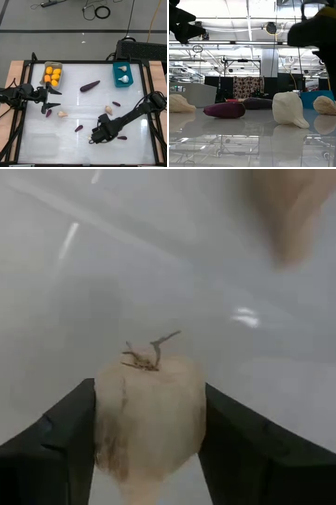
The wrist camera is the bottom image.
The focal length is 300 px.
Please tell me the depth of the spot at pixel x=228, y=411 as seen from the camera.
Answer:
81 millimeters
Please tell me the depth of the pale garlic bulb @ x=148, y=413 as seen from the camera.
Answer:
83 millimeters
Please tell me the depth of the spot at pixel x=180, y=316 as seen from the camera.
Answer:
143 millimeters
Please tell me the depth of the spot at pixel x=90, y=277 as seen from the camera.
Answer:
130 millimeters
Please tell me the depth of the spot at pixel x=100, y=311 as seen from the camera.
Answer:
133 millimeters
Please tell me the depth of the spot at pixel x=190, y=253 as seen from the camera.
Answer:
142 millimeters
